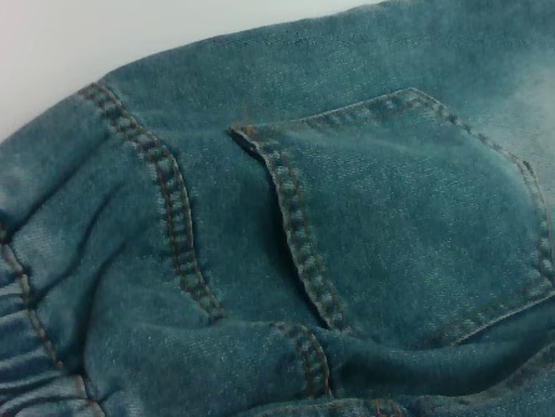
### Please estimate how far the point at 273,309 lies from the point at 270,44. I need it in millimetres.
They're about 114 millimetres apart.

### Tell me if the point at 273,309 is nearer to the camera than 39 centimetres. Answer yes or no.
yes

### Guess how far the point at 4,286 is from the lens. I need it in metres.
About 0.229 metres from the camera.

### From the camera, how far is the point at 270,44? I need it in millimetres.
I'd say 315 millimetres.

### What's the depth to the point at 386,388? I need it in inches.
Roughly 10.1 inches.

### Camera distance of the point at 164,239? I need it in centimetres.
Maybe 25.5 centimetres.

